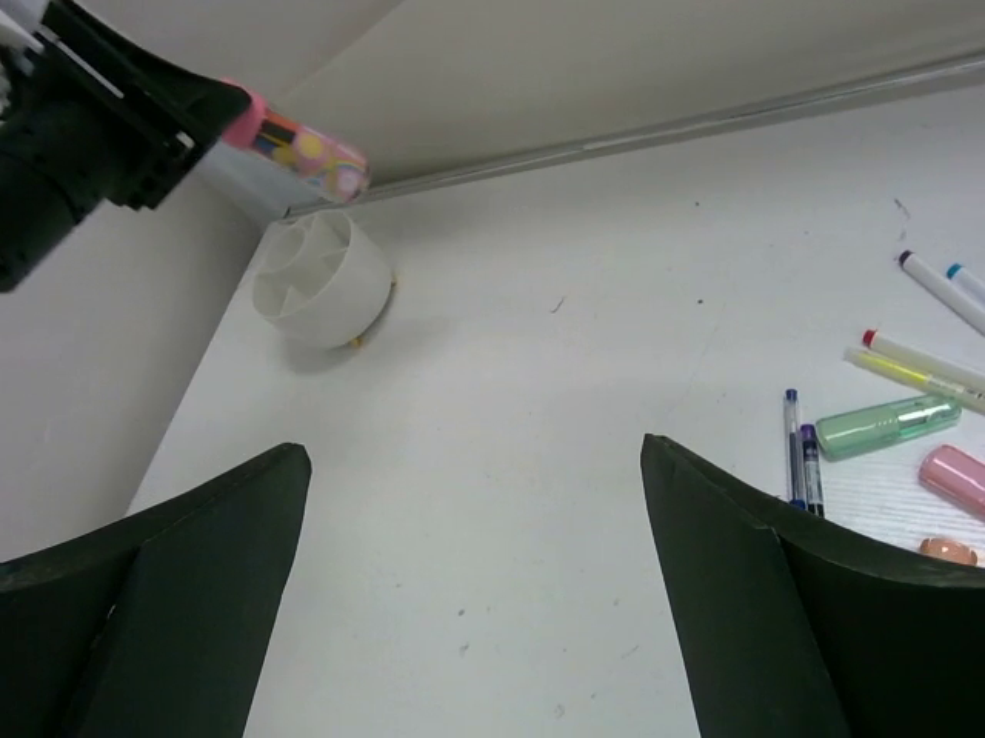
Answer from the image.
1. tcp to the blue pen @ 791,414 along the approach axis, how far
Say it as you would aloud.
one hundred seventy-seven millimetres
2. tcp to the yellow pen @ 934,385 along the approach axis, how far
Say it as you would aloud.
one hundred sixty-eight millimetres
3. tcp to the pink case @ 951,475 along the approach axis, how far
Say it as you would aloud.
one hundred five millimetres
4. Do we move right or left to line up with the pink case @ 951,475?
right
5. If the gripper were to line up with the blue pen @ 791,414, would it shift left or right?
right
